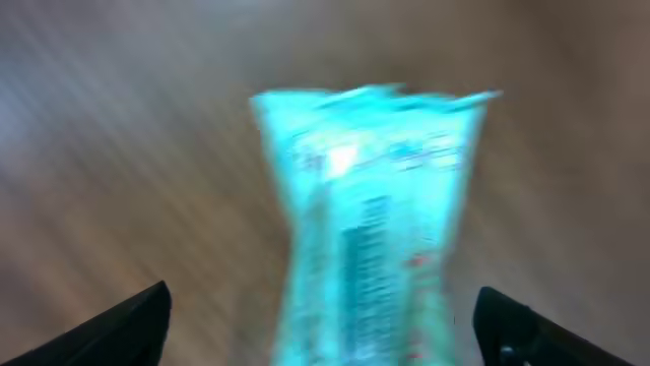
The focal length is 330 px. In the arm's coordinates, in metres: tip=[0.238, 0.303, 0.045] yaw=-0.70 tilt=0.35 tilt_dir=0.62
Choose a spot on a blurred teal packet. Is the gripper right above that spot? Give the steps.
Blurred teal packet: at (370, 255)
Spot straight below the gripper: (315, 270)
Offset right in the picture ≈ 0.020 m
Offset up in the picture ≈ 0.006 m
Picture right, in the arm's axes = (cos(yaw), sin(yaw)) = (cos(-0.70), sin(-0.70)) = (0.765, -0.644)
Picture up, in the arm's axes = (-sin(yaw), cos(yaw)) = (0.644, 0.765)
Move = offset right × picture right + offset up × picture up = 0.020 × (0.765, -0.644) + 0.006 × (0.644, 0.765) = (0.019, -0.008) m
New position = tip + move = (0.238, 0.303) + (0.019, -0.008) = (0.257, 0.295) m
Distance to move = √(0.019² + (-0.008)²) = 0.021 m
Lined up (within 0.02 m)? 0.021 ≥ 0.02, so no
